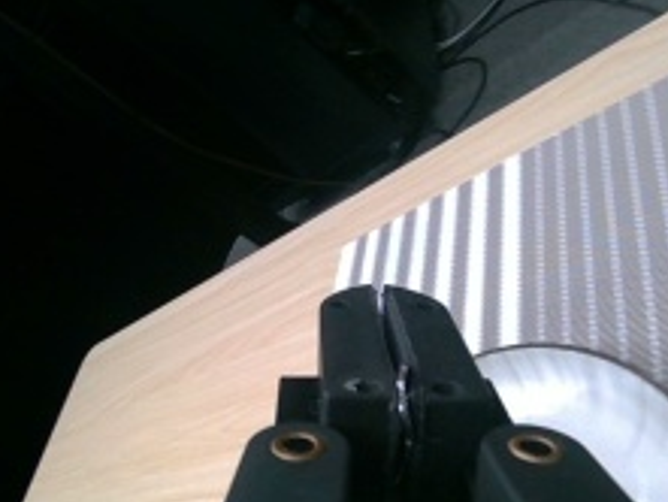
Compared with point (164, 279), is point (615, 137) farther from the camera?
no
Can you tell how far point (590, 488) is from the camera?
~0.06 meters
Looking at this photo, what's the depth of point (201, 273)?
~1.82 meters
